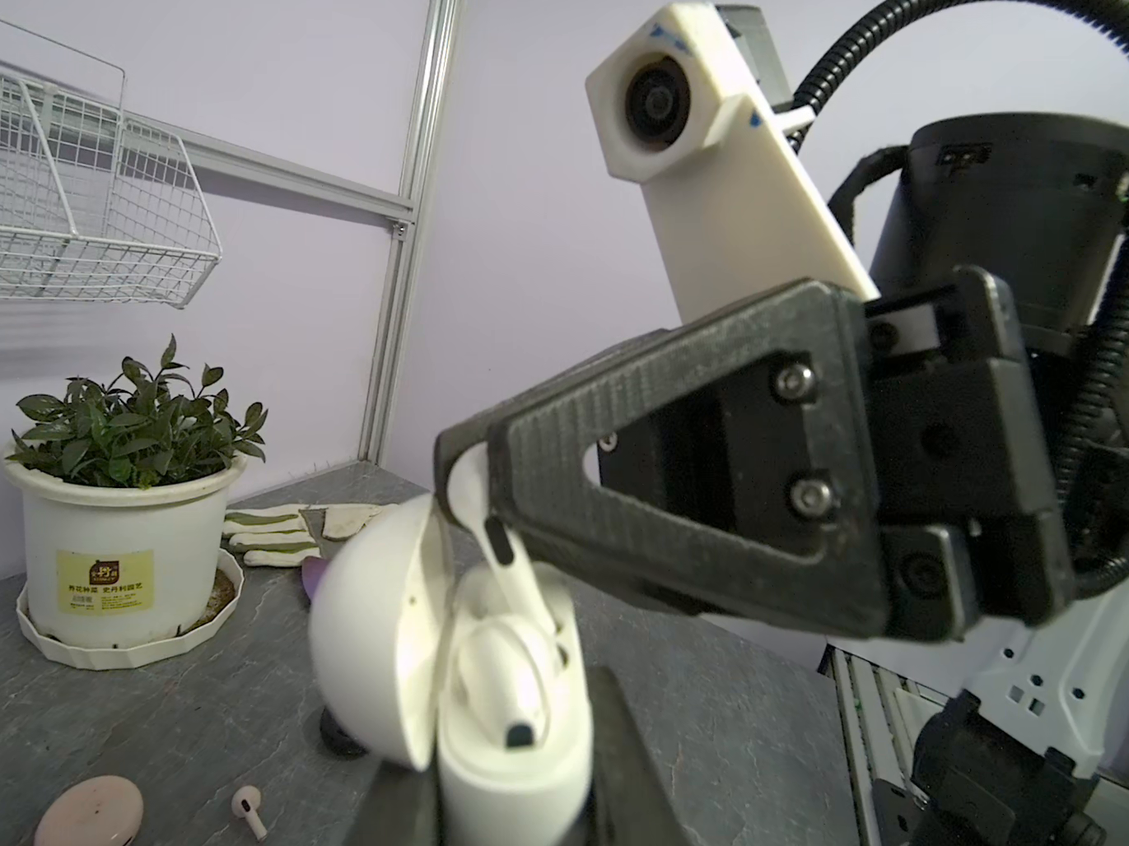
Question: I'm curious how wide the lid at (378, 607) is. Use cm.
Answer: 1.8 centimetres

